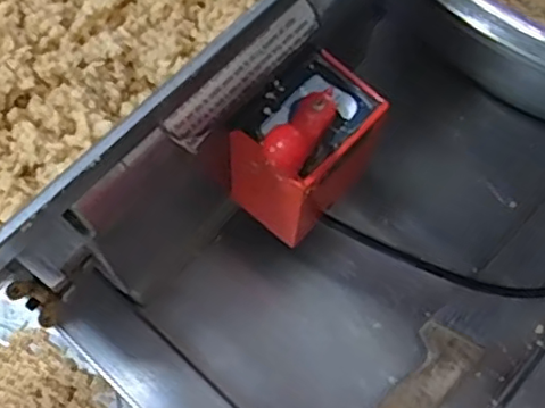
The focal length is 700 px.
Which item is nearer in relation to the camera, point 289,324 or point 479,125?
point 289,324

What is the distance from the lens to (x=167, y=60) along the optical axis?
32.1 centimetres

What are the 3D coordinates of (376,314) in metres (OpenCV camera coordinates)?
(0.081, 0.086, 0.553)

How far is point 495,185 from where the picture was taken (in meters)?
0.591

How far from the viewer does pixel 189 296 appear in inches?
21.34

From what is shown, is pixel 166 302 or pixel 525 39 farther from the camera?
pixel 166 302

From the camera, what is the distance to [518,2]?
52.8cm

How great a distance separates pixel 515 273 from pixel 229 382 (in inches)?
9.54

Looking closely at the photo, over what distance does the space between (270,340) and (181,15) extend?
28.6 cm

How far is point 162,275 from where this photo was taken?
21.38 inches

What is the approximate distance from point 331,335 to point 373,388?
0.049 m

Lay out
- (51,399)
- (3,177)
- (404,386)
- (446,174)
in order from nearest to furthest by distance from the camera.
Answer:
(3,177) < (404,386) < (446,174) < (51,399)

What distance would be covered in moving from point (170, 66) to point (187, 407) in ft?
0.897

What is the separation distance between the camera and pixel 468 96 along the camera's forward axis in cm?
60.0

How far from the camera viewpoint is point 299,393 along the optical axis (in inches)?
20.63

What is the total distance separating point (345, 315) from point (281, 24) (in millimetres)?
250

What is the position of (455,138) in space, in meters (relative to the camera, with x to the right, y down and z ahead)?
(0.156, -0.057, 0.605)

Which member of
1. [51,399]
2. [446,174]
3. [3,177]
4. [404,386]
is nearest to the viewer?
[3,177]

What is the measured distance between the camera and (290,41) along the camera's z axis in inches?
16.00

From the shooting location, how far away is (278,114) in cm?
40.1

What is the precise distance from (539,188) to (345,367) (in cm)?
22.7

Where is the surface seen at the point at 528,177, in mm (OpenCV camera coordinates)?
(215, -22, 599)

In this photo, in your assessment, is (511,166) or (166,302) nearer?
(166,302)
